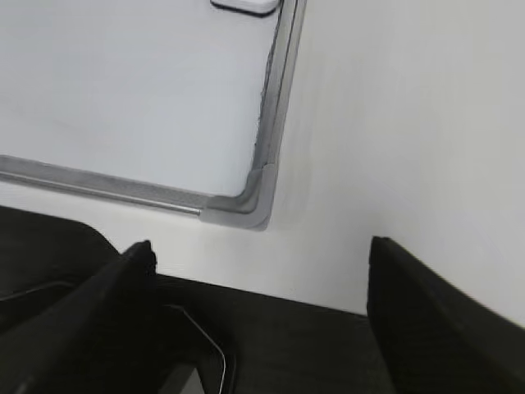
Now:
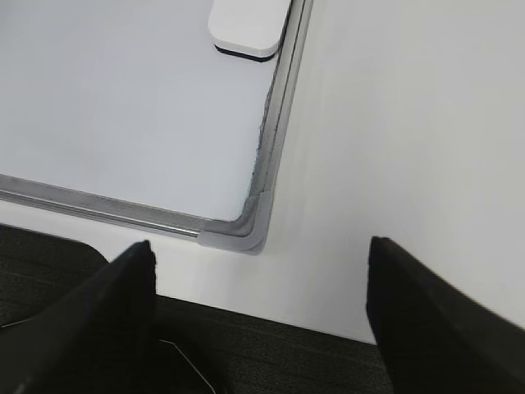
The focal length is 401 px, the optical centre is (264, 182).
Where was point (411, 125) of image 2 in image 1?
[424, 86]
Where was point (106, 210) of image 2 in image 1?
[102, 188]
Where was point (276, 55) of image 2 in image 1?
[276, 10]
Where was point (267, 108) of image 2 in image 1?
[268, 72]
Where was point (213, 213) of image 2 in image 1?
[214, 189]
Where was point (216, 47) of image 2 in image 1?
[212, 2]
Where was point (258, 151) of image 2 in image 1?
[260, 120]
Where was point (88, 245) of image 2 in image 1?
[86, 224]
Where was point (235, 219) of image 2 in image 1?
[238, 194]
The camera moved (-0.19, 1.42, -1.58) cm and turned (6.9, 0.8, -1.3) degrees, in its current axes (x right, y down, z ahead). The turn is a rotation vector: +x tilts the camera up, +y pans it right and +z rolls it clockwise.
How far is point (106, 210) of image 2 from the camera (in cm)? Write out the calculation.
Same point in image 1: (102, 188)
Lens distortion: small
Corrected for the turn = (102, 188) rotated by (-6.9, -0.8, 1.3) degrees = (93, 233)
Shift in y = 233 − 210 = 23 px
Pixels from centre = 233 − 182 = 51 px
Depth = (focal length × move down − pixels from centre × move ahead) / shift = (401 × 1.42 − 51 × (-1.58)) / 23 = (569.42 − (-80.58)) / 23 = 650 / 23 = 28.3 cm
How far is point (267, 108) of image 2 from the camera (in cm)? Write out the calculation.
Same point in image 1: (268, 72)
Lens distortion: small
Corrected for the turn = (268, 72) rotated by (-6.9, -0.8, 1.3) degrees = (264, 123)
Shift in y = 123 − 108 = 15 px
Pixels from centre = 123 − 182 = -59 px
Depth = (focal length × move down − pixels from centre × move ahead) / shift = (401 × 1.42 − (-59) × (-1.58)) / 15 = (569.42 − 93.22) / 15 = 476.2 / 15 = 31.7 cm
